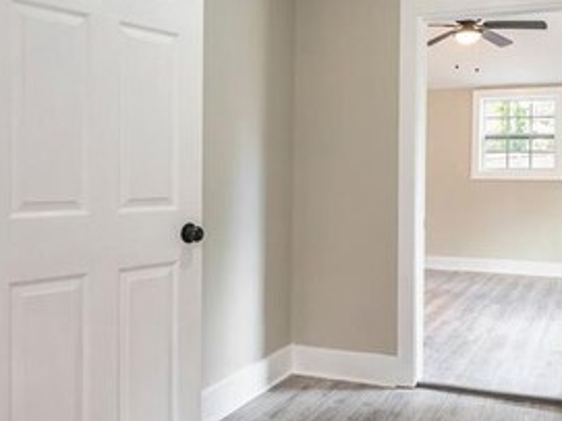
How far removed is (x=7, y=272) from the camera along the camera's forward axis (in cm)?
196

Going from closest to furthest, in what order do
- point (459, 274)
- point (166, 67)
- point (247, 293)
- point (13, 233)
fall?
point (13, 233)
point (166, 67)
point (247, 293)
point (459, 274)

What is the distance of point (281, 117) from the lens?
12.1 feet

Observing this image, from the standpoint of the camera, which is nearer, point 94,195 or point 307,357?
point 94,195

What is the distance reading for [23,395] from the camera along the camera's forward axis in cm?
203

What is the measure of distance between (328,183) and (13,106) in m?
2.10

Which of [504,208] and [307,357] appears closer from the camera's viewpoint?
[307,357]

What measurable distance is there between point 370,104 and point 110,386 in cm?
213

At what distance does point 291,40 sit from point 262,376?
2.01 m

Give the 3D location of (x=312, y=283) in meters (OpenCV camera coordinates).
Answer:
(0.21, 0.44, 3.79)

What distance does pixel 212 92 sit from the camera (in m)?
3.10

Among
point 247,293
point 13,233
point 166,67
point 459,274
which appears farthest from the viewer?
point 459,274

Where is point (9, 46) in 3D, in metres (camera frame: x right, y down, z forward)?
(-0.80, -0.50, 1.92)

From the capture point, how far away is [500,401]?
329 centimetres

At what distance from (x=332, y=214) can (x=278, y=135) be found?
0.58 meters

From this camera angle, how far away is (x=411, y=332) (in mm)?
3502

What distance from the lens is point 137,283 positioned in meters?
2.31

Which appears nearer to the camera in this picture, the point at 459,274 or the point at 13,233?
the point at 13,233

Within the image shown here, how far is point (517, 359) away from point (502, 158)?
4377 mm

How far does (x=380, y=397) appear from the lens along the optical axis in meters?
3.40

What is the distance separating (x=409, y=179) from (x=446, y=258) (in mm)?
4977

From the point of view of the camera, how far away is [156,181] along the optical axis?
2.35m

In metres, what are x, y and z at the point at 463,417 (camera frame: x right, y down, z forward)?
(0.95, 1.06, 3.08)
